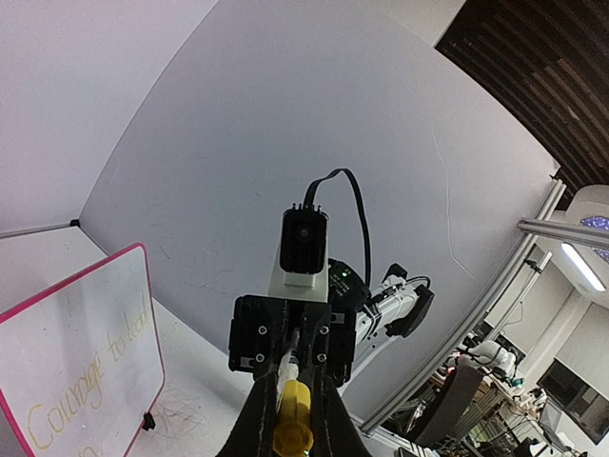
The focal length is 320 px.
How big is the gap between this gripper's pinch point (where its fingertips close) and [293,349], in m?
0.087

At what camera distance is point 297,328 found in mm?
210

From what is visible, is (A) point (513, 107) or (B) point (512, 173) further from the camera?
(A) point (513, 107)

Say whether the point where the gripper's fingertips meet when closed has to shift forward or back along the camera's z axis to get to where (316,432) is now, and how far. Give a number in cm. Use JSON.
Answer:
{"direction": "back", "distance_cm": 3.0}

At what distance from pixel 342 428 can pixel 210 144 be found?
0.796 m

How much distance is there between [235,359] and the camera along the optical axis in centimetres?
25.1

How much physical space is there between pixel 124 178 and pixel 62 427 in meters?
0.721

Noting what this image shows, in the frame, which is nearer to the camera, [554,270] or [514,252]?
[514,252]

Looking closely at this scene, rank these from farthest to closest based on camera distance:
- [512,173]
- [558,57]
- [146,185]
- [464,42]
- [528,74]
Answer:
1. [464,42]
2. [528,74]
3. [558,57]
4. [146,185]
5. [512,173]

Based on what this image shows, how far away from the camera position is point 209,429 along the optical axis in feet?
1.710

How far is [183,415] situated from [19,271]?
1.466 feet

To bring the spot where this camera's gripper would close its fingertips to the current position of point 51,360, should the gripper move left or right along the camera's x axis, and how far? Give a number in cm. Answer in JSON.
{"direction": "left", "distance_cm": 24.1}

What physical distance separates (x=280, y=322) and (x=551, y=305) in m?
5.282

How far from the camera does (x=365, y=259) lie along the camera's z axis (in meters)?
0.754

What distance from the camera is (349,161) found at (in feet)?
2.456

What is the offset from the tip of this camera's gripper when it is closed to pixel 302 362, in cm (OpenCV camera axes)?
(0.3, 3.2, 9.0)

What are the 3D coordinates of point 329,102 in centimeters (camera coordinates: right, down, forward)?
(8.0, -28.9, 74.0)

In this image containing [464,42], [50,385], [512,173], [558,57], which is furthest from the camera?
[464,42]

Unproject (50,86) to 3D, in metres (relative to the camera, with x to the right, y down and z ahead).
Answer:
(-0.494, -0.275, 0.482)

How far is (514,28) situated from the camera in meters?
1.453

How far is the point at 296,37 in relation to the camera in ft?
2.401

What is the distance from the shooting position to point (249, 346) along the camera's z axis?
0.257 meters

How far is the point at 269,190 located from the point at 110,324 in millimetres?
499

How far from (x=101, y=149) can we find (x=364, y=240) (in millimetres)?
737

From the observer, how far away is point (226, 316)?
0.804 m

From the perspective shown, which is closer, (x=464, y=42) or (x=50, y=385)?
(x=50, y=385)

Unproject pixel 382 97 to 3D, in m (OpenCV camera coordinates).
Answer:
(0.206, -0.301, 0.722)
